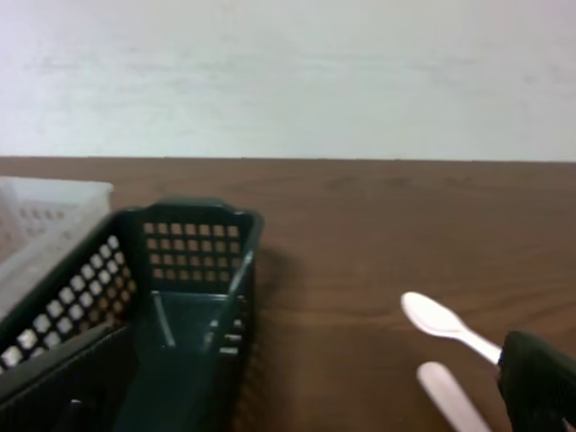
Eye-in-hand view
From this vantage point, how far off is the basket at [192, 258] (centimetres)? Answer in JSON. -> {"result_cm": 34.3}
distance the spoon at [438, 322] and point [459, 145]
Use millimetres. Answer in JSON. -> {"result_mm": 360}
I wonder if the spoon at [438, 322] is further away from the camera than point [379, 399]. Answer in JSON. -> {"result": true}
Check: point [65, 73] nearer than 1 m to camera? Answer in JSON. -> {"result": true}
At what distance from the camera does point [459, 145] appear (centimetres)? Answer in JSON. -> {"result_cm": 57.9}
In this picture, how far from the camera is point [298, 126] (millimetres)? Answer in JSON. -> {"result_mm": 587}
